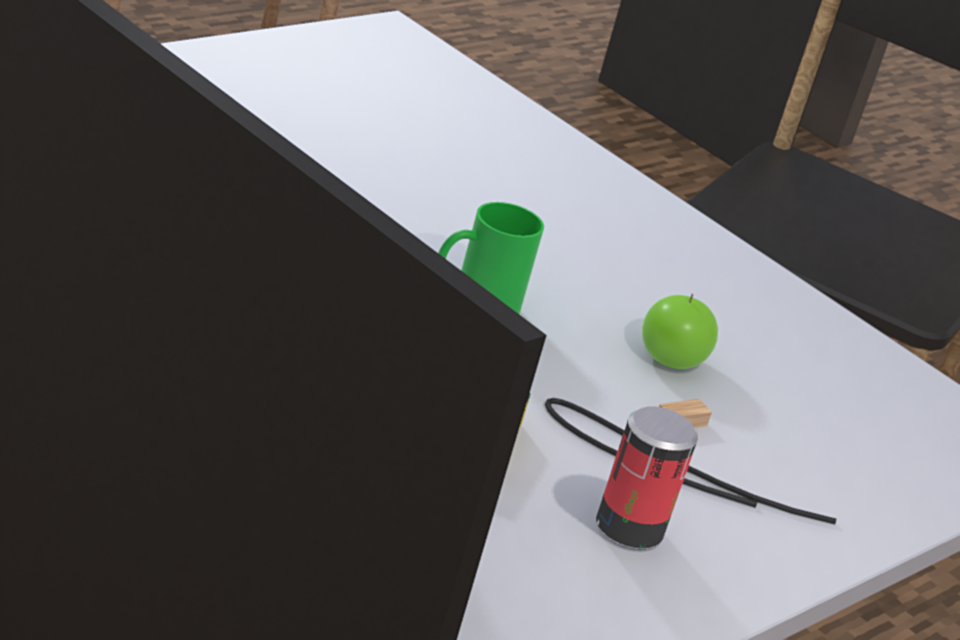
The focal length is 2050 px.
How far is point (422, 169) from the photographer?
2.465 m

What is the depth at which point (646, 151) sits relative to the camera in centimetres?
428.3

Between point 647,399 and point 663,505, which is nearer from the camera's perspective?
point 663,505

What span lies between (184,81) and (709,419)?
0.803 metres

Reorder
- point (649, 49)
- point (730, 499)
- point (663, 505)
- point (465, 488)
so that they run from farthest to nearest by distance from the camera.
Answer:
1. point (649, 49)
2. point (730, 499)
3. point (663, 505)
4. point (465, 488)

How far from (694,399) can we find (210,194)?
2.481ft

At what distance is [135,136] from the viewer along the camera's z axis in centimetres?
157.1

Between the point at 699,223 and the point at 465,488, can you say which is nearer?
the point at 465,488

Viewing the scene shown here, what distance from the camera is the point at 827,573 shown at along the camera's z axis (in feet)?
6.368

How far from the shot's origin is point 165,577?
1669mm

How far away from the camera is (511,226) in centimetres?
220.4

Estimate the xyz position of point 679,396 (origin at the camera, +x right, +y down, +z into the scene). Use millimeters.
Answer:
(210, 80, 2154)

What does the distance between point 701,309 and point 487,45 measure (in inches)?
97.54

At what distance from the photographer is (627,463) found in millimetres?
1862

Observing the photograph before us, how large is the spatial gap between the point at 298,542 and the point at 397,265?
26.2cm

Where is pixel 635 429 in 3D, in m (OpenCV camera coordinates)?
(0.140, 0.099, 1.850)

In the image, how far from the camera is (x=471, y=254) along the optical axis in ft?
7.102
